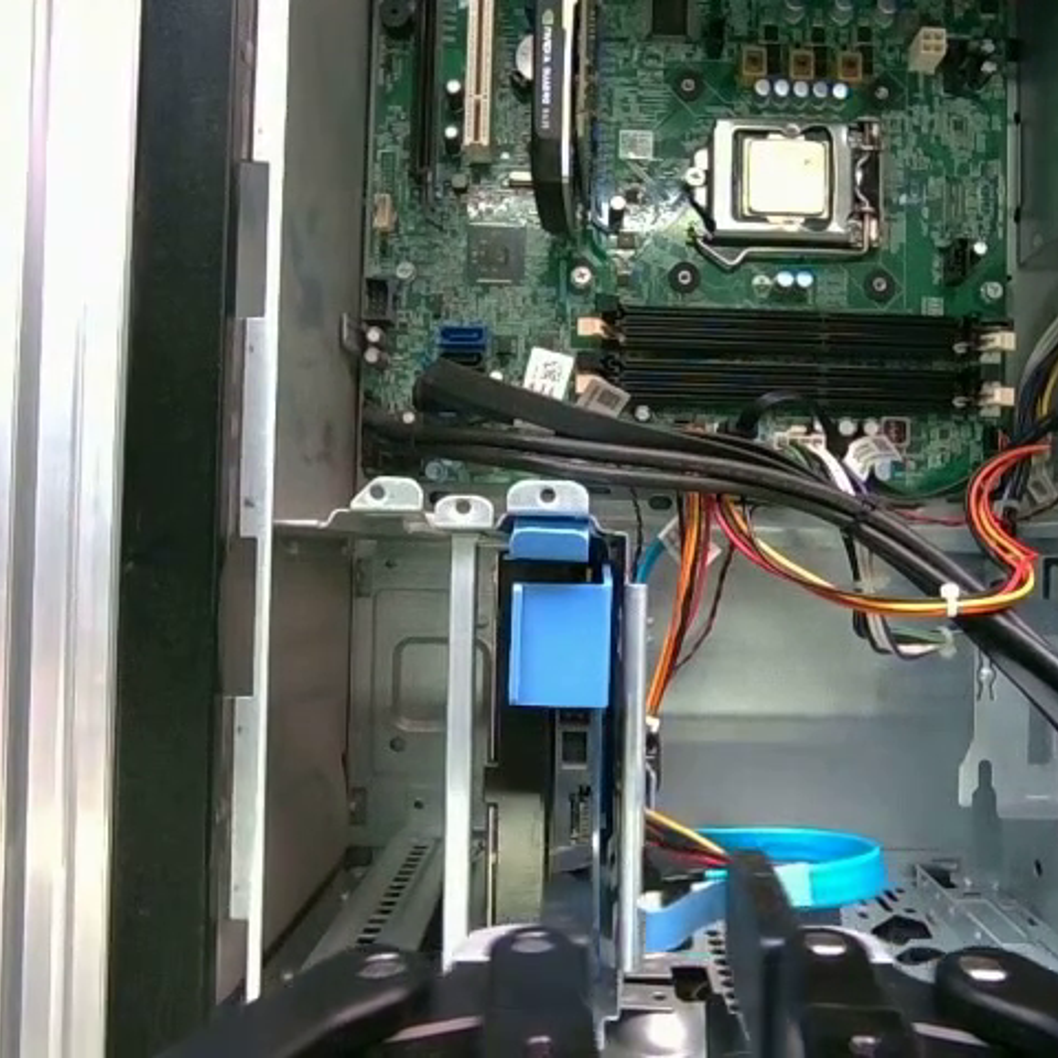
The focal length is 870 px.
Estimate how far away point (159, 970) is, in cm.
16.5
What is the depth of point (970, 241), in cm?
32.7
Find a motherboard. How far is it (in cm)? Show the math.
Pixel: (671, 210)
Edge pixels: (366, 245), (1006, 245)
Size in pixels = 1006 − 366 = 640 px
Physical size ≈ 24.5 cm
Distance from the camera = focal length × physical size / size in pixels = 870 × 24.5 / 640 = 33.3 cm
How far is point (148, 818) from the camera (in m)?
0.165
